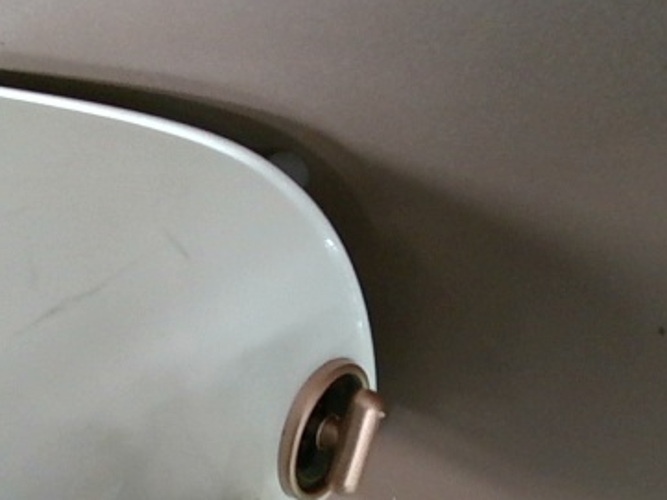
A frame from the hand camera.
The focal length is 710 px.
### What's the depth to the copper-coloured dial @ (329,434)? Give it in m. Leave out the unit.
0.181

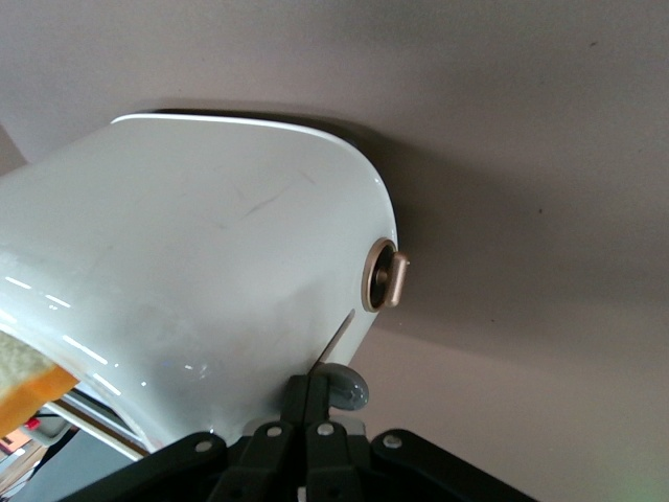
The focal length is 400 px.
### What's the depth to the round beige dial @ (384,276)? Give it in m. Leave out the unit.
0.209

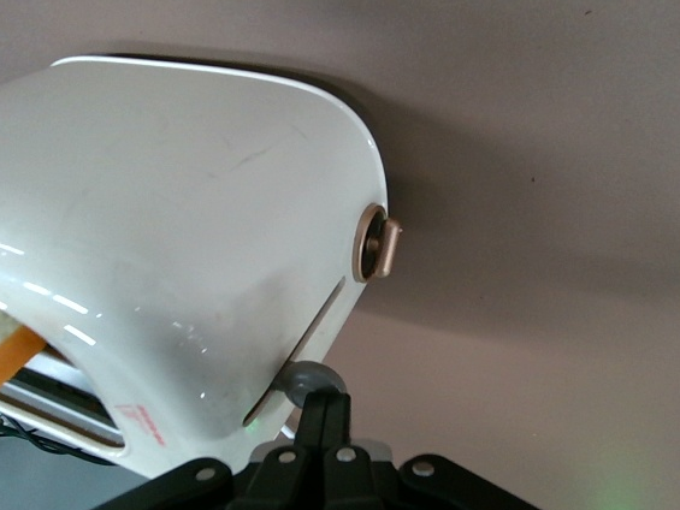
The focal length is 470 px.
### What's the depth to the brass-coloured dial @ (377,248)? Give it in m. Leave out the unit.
0.227

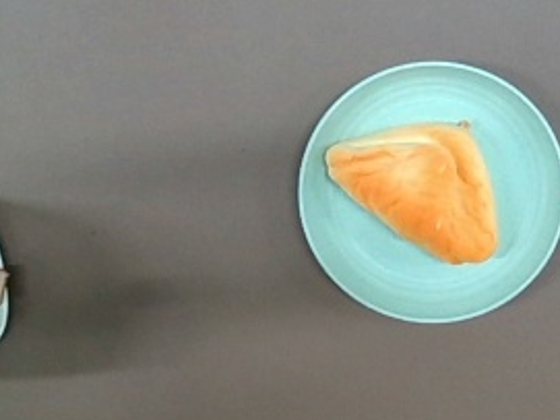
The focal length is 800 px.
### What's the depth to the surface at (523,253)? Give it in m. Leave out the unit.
0.588

